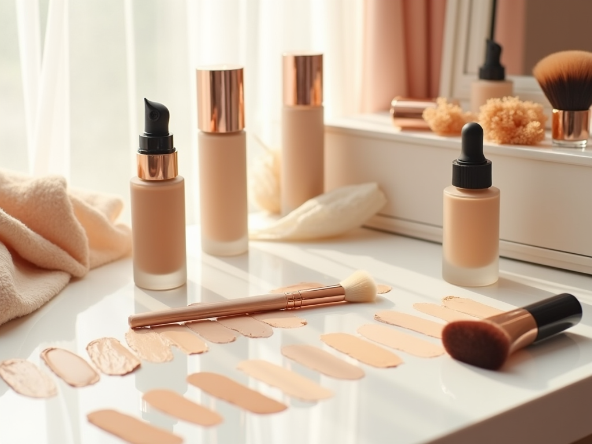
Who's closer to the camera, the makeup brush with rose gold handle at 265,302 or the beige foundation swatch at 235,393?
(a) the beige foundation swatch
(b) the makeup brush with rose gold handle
(a) the beige foundation swatch
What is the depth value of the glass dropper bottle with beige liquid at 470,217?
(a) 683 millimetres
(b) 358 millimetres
(a) 683 millimetres
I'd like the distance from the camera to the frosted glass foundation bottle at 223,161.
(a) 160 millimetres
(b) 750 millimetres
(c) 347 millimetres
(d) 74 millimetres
(b) 750 millimetres
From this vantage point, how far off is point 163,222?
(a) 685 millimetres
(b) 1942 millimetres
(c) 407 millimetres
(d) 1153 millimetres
(a) 685 millimetres
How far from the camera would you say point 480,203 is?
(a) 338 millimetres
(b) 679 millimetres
(b) 679 millimetres
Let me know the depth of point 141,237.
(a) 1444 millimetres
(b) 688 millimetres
(b) 688 millimetres
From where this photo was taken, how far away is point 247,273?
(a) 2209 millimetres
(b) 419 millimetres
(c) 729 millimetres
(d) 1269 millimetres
(c) 729 millimetres
